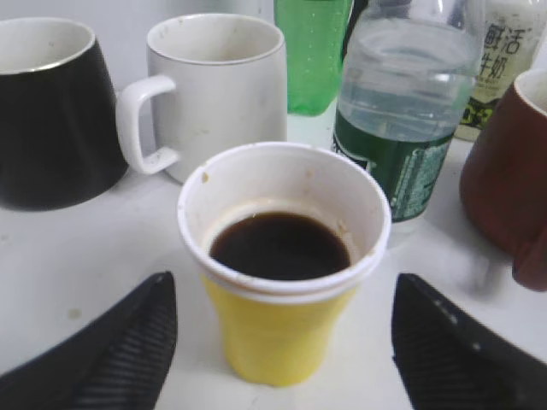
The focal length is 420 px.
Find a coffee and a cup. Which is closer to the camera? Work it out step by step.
Coffee: pixel (278, 246), depth: about 16.2 cm
Cup: pixel (273, 334), depth: about 14.1 cm
Comparison: 14.1 < 16.2
Answer: cup
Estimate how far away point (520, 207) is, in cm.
21.1
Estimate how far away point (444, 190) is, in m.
0.28
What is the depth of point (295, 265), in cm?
15.4
